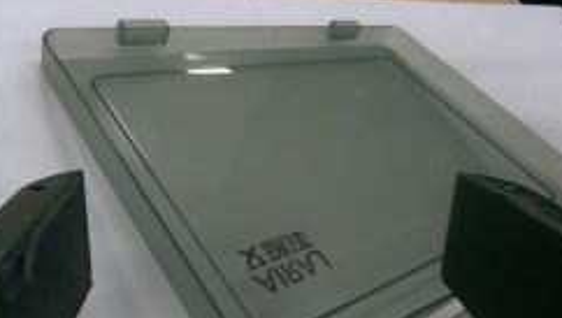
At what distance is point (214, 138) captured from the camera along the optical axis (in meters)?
0.19

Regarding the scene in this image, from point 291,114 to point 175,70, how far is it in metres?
0.05

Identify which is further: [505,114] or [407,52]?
[407,52]

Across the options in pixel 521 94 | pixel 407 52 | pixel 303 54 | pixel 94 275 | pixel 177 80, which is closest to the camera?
pixel 94 275

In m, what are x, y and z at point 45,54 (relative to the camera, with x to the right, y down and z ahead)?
(-0.077, -0.034, 0.159)

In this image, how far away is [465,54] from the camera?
355mm

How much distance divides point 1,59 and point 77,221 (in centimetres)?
9.8

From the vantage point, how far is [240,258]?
0.16 m

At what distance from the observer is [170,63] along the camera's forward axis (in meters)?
0.20

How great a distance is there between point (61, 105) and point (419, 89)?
190 millimetres

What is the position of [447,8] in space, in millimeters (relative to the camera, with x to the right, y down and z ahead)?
(118, -108, 391)

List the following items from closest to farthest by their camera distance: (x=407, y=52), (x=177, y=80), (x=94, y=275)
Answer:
(x=94, y=275) < (x=177, y=80) < (x=407, y=52)

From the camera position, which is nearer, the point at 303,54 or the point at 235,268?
the point at 235,268

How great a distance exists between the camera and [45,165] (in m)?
0.14

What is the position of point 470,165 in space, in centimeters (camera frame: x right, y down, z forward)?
(8.9, 0.4, 25.3)

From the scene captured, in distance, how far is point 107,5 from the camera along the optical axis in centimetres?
20.5

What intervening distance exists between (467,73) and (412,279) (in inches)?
7.60

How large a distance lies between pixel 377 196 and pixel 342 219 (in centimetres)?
2.6

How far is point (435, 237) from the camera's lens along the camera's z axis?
0.678 feet

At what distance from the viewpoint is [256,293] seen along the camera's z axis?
150 mm

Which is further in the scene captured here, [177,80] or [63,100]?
[177,80]

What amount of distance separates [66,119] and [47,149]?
0.050 feet

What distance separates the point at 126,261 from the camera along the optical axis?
13.7cm
